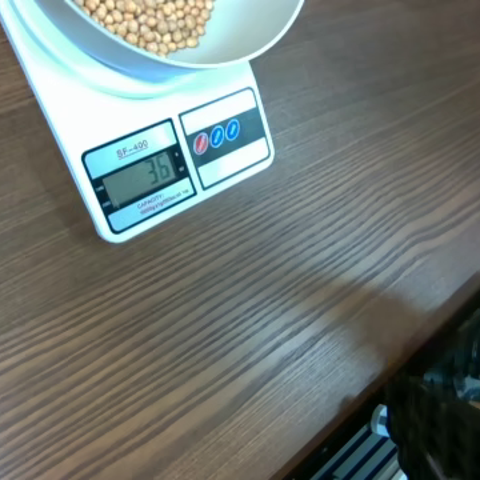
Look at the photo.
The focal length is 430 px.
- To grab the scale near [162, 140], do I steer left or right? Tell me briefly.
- From what I can see, left.
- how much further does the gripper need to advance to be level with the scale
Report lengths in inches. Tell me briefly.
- Approx. 8.4 inches.
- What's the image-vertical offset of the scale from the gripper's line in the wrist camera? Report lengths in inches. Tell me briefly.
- 0.3 inches up relative to the gripper axis.
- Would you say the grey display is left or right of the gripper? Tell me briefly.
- That's left.
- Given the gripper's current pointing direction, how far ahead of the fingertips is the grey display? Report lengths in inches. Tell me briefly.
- Still 8.0 inches.
